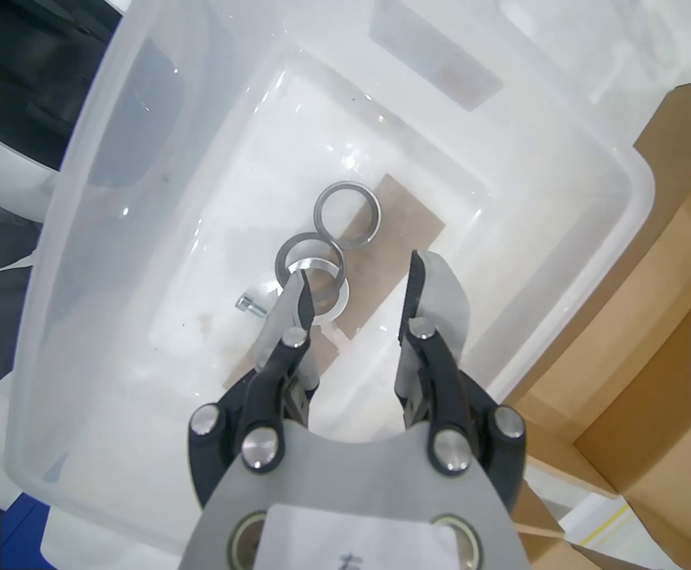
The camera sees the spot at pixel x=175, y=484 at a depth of 238 mm.
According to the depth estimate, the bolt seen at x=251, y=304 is 189 mm from the camera.
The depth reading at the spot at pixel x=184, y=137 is 154 mm.
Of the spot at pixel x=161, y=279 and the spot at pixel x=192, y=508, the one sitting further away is the spot at pixel x=192, y=508.
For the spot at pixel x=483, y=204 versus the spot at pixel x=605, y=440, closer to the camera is the spot at pixel x=483, y=204.
